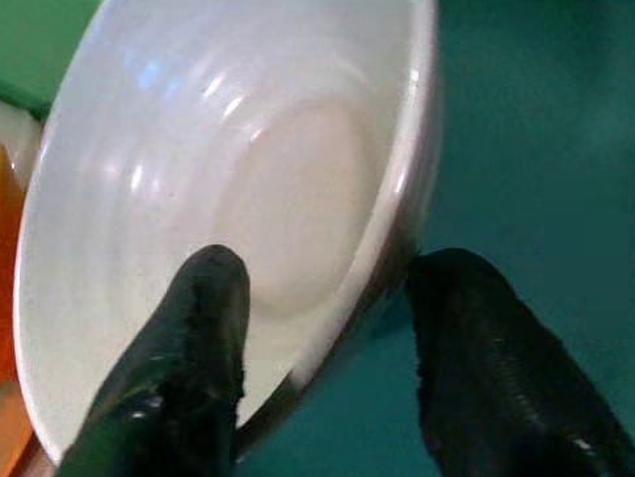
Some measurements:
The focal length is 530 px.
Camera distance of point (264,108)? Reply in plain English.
Point (264,108) is at a depth of 0.180 m.
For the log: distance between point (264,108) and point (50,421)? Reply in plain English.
Measured in 3D, the distance from point (264,108) to point (50,421) is 0.115 m.
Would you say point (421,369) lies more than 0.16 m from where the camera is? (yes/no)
No
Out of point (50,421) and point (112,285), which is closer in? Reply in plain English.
From the camera's viewpoint, the closer of point (50,421) and point (112,285) is point (50,421).
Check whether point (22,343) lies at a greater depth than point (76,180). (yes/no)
No
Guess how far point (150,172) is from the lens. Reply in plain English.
The depth of point (150,172) is 0.194 m.
